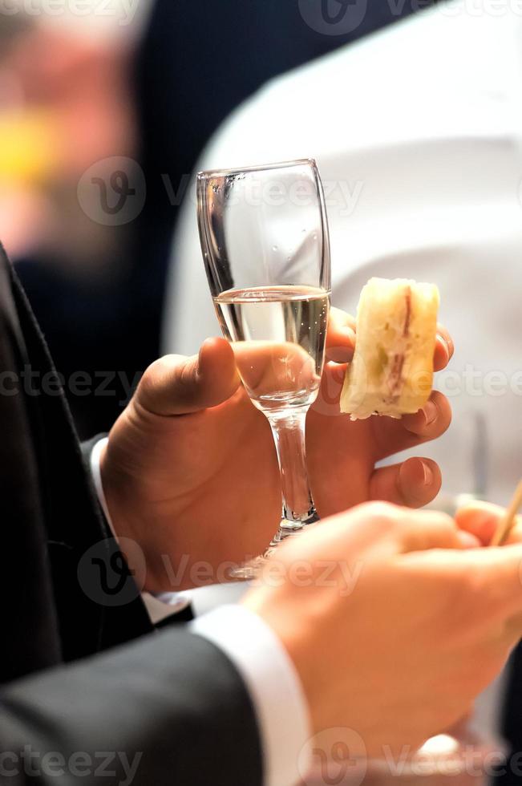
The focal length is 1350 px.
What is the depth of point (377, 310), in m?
0.55
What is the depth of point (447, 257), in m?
0.93
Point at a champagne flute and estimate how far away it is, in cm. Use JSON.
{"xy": [271, 303], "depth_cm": 54.7}
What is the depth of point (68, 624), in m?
0.67
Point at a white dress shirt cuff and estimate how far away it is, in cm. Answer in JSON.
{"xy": [150, 601], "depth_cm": 70.2}
